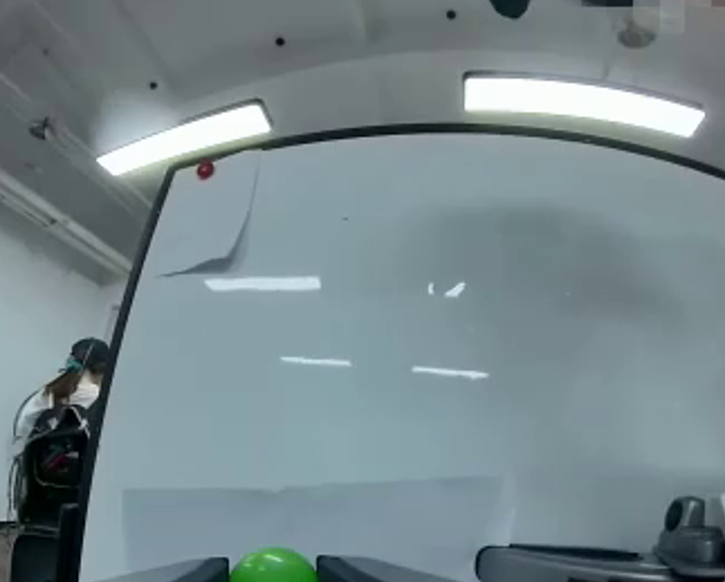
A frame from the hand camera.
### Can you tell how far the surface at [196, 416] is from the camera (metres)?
Depth: 0.343m.

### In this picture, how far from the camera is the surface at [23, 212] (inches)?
About 76.0in.

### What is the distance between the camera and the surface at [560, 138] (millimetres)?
478mm or so.

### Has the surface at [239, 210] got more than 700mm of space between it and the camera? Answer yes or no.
no

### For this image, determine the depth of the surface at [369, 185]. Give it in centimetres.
Roughly 46.5cm.

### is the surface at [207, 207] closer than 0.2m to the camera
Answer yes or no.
no

